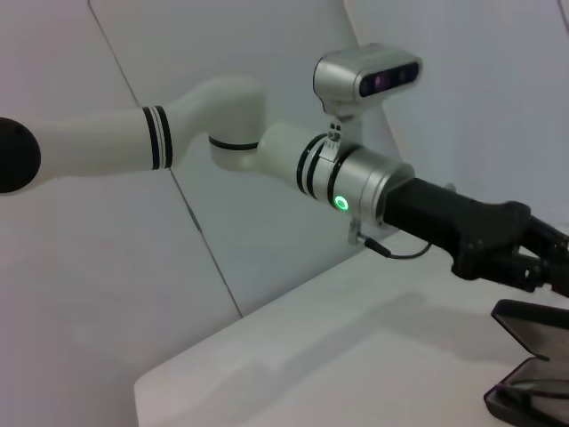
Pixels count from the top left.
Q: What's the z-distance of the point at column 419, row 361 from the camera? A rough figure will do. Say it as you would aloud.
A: fifty-nine centimetres
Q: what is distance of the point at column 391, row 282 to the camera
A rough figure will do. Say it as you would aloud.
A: eighty-two centimetres
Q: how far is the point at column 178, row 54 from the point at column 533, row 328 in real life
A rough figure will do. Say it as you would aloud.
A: seventy-one centimetres
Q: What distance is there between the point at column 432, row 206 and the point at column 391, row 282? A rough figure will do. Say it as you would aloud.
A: thirty-eight centimetres
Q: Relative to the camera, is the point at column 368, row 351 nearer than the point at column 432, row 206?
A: no
